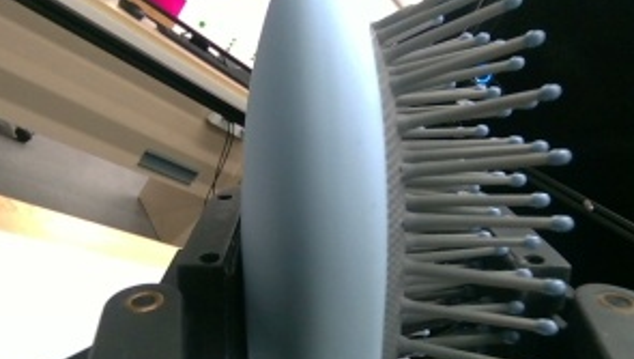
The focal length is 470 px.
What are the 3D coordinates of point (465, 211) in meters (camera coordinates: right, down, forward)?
(0.027, 0.006, 0.085)

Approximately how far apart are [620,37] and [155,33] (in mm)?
1319

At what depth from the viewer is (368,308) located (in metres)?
0.07

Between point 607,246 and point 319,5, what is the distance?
51.75 inches

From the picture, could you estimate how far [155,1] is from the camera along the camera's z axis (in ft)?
5.30

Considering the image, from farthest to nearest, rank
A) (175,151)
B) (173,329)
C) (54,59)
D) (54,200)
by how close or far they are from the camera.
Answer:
(54,200), (175,151), (54,59), (173,329)

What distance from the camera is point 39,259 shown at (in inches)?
13.85

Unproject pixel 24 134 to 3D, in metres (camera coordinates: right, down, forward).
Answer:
(-1.233, -0.190, 1.924)

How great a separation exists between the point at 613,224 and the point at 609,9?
613mm

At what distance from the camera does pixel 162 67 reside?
106.2 centimetres

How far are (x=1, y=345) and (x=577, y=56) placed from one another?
1.50 meters

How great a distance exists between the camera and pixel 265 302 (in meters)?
0.07

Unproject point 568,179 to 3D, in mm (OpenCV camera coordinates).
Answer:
(679, 1, 1279)

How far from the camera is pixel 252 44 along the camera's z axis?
1842 mm

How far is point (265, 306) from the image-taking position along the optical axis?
0.07 metres

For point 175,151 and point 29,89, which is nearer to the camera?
point 29,89

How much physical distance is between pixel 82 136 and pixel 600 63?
1.50 metres

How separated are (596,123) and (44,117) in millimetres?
1534

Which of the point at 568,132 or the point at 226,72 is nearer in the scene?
the point at 568,132

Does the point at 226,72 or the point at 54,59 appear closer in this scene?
the point at 54,59

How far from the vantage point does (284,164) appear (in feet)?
0.22

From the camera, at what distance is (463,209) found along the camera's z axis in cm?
8.5

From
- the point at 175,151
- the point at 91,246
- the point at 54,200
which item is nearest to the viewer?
the point at 91,246
